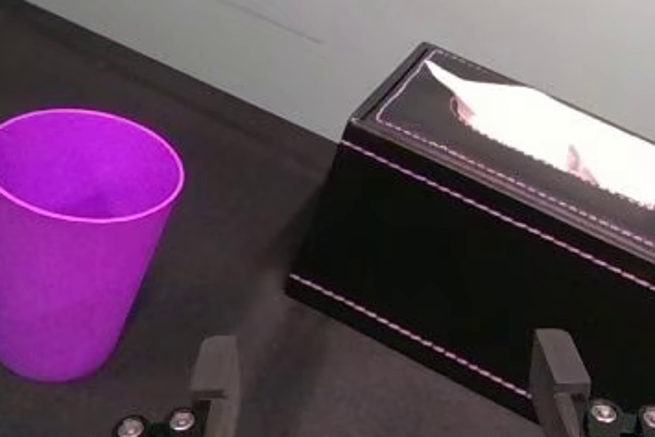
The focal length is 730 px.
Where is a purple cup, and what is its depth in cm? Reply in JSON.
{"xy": [78, 242], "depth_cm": 21.4}
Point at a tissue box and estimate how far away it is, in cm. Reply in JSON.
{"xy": [572, 279], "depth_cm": 27.9}
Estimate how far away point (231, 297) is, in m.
0.32
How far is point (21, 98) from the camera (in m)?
0.40
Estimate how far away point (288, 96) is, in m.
0.76
